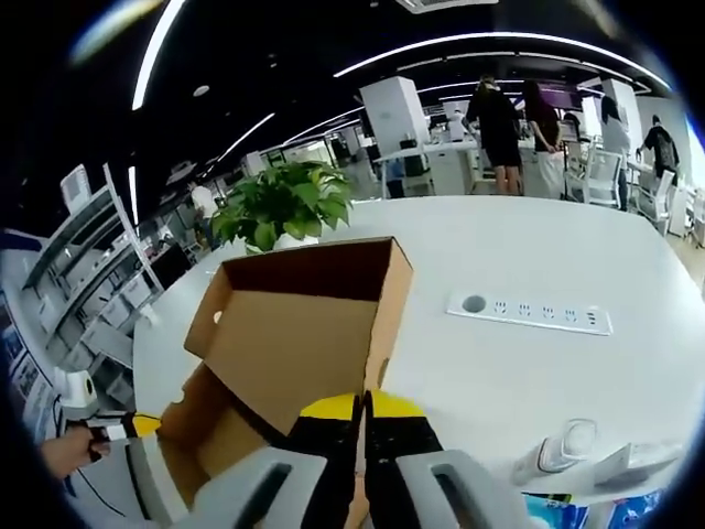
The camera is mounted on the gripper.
Query: What's the straight distance from point (527, 276) over to the white power strip at (529, 312), in centimeters?
Result: 9.8 cm
Query: What's the straight distance from point (311, 274) over to the lid at (296, 342), in centimeters?
Result: 6.4 cm
Query: What's the straight distance from point (524, 204) over to point (518, 168), in centimeters?
Result: 201.5 cm
Query: What's the straight distance from point (465, 181) over to point (246, 157), in centimeters?
Result: 550.7 cm
